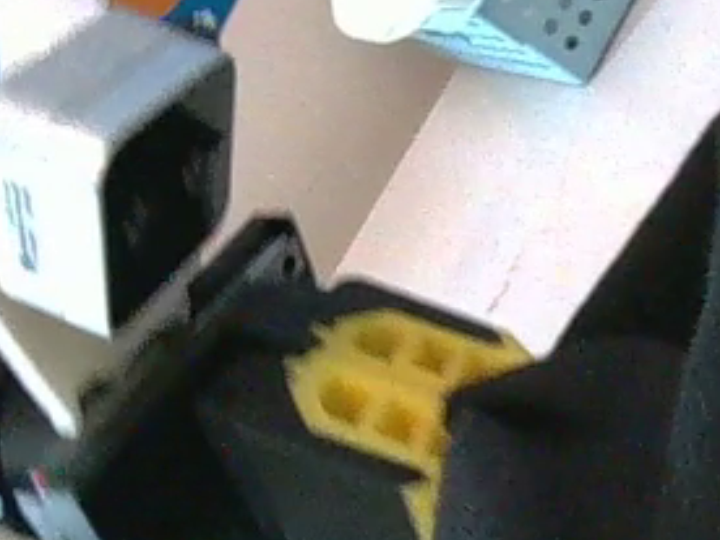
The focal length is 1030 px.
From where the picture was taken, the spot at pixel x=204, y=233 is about 208 millimetres away.
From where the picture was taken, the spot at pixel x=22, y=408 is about 230 millimetres away.
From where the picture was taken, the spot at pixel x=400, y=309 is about 221 millimetres away.
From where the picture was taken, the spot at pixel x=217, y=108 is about 195 millimetres away.
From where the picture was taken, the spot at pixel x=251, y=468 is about 198 millimetres away.
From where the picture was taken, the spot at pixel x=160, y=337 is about 220 millimetres away.
